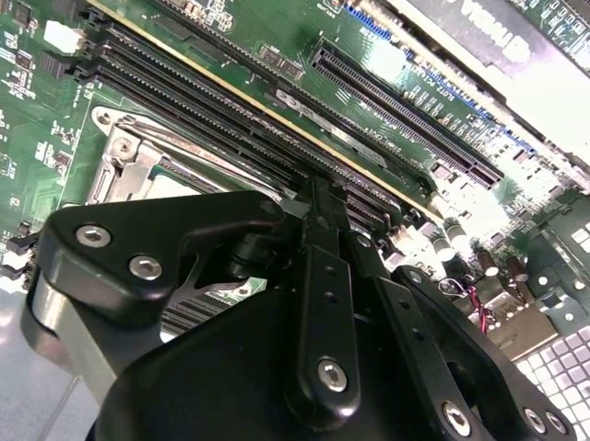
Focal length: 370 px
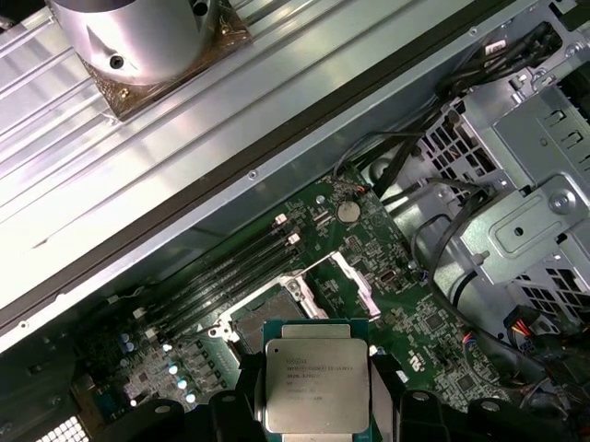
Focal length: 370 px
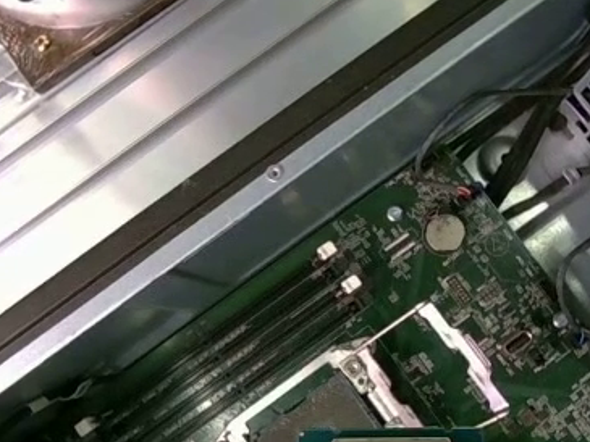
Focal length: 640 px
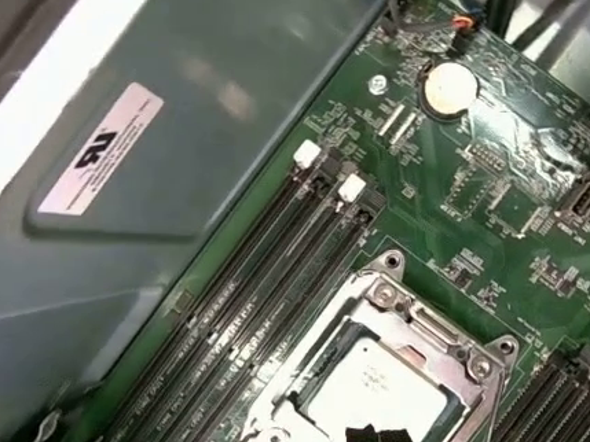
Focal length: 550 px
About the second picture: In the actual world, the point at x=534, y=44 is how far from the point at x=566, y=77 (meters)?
0.050

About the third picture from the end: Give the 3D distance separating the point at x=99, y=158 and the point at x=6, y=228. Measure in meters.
0.113

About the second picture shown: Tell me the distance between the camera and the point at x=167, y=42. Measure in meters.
0.325

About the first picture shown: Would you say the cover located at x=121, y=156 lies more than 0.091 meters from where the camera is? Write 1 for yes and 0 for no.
1

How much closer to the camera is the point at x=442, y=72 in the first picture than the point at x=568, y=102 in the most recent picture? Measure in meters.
0.138

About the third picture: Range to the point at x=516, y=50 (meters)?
0.254

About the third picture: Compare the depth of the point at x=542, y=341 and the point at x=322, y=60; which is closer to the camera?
point at x=542, y=341

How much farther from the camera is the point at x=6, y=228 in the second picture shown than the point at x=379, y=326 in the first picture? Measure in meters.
0.267

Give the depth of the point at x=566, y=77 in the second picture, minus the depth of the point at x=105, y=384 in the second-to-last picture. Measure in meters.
-0.080

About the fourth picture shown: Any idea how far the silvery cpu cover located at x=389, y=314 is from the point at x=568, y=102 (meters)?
0.109

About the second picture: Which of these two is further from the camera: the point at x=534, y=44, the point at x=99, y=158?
point at x=99, y=158

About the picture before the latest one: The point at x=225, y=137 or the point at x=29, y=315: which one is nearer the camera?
point at x=29, y=315

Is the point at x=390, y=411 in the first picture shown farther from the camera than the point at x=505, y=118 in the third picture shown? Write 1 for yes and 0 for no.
0

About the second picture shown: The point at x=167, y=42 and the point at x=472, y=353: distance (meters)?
0.387

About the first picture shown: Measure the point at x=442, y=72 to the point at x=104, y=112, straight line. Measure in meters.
0.132

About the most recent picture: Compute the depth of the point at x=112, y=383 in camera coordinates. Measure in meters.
0.221

